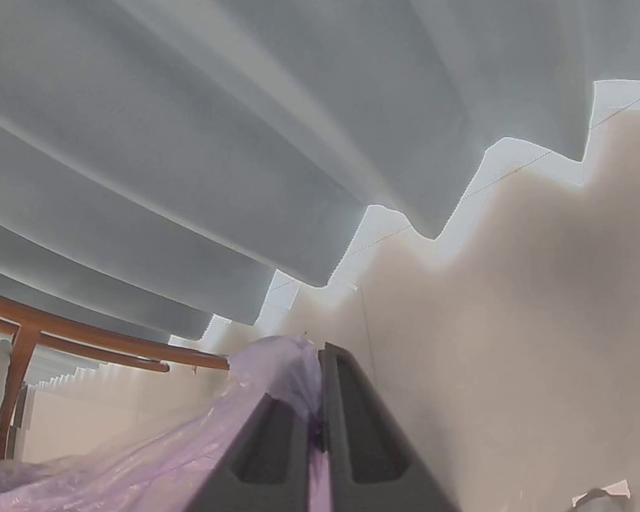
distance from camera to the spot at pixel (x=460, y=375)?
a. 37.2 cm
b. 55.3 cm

a. 37.2 cm

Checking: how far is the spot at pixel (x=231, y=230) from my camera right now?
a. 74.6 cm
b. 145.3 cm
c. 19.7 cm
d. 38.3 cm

d. 38.3 cm

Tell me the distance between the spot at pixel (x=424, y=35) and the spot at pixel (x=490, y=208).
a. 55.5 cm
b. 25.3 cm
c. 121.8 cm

b. 25.3 cm

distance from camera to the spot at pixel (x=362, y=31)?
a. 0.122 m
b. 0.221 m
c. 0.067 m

b. 0.221 m

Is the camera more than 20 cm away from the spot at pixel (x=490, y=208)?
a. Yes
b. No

a. Yes

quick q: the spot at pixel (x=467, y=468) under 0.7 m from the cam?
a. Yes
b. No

a. Yes

